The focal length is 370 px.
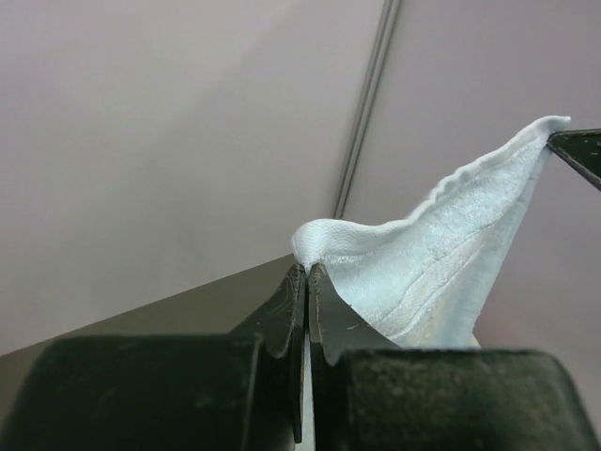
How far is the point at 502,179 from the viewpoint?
0.956 ft

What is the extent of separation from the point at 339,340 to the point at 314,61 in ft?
2.726

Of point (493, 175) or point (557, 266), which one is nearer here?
point (493, 175)

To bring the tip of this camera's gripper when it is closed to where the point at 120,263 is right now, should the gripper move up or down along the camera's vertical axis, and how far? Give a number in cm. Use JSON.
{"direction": "down", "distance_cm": 5.8}

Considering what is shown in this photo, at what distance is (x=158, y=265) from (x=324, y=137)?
0.512 metres

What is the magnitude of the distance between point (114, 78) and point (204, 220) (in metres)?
0.349

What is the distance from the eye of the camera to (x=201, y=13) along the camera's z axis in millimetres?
611

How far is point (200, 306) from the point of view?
2.871 ft

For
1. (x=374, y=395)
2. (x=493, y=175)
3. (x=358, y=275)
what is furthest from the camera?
(x=493, y=175)

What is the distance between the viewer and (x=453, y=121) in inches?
31.84

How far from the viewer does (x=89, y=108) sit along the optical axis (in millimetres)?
578

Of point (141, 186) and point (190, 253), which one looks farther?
point (190, 253)

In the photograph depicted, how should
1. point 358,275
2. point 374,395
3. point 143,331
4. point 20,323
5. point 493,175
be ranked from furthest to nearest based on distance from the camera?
point 143,331
point 20,323
point 493,175
point 358,275
point 374,395

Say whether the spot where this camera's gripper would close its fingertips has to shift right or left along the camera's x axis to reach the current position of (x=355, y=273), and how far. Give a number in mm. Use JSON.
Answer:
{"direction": "right", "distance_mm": 23}

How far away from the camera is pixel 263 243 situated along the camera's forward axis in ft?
3.321

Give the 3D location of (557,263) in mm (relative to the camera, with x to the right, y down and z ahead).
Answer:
(482, 72, 694)

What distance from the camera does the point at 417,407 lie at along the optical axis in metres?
0.030

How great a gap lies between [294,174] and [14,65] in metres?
0.594

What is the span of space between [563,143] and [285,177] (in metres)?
0.684

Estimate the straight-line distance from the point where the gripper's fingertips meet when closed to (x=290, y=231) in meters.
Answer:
0.911

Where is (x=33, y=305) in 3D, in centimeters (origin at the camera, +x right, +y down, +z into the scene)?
(-51.0, 14.9, 67.9)

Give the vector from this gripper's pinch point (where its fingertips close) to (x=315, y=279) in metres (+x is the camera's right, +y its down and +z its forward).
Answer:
(0.003, -0.001, -0.027)

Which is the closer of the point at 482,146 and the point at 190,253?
the point at 482,146

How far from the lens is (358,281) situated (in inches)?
6.96

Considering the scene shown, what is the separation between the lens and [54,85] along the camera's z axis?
0.535 m

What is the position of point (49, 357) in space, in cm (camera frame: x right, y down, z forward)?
(-2.4, 1.2, 3.4)

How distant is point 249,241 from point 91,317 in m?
0.395
